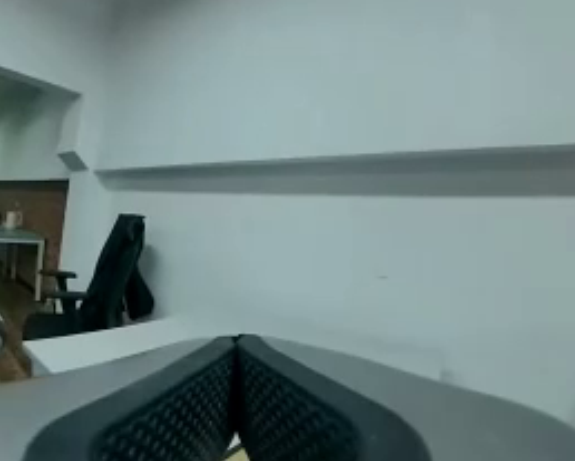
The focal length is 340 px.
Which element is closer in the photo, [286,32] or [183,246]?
[286,32]

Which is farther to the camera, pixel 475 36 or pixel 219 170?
pixel 219 170

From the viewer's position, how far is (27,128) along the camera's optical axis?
139.42 inches

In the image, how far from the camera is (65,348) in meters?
0.843

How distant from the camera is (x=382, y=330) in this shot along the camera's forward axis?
1387 millimetres

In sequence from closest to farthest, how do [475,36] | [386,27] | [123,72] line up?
[475,36], [386,27], [123,72]

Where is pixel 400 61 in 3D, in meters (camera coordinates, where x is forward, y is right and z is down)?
(1.211, 0.461, -0.654)

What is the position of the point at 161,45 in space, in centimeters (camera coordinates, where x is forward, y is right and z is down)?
(199.9, -85.9, -127.1)

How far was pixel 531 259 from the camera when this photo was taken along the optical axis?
1114 mm

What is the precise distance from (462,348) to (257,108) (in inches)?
53.71

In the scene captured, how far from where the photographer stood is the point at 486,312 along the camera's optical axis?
1.188 meters

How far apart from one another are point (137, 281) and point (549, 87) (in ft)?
7.497

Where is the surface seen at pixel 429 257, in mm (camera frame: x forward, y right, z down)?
(1302, 553, 112)

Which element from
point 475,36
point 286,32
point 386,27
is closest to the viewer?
point 475,36

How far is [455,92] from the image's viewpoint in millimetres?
1107

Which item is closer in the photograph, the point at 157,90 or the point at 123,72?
the point at 157,90

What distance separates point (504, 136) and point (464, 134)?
0.136 metres

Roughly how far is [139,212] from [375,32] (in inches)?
73.82

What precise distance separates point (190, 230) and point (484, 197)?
152.7 centimetres

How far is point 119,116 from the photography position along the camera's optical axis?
2.206m

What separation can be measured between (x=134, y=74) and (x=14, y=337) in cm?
231.6

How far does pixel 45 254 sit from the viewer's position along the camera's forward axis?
3159 millimetres

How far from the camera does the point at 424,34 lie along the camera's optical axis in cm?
115.5
